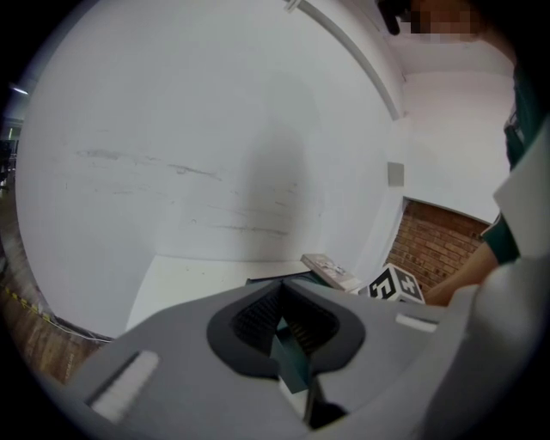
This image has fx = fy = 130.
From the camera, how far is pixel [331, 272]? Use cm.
About 53.0 centimeters
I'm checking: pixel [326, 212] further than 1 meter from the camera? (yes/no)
No
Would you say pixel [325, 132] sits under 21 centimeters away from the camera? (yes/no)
No
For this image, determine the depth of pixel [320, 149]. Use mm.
About 508 millimeters
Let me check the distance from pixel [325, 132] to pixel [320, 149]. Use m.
About 0.086 meters
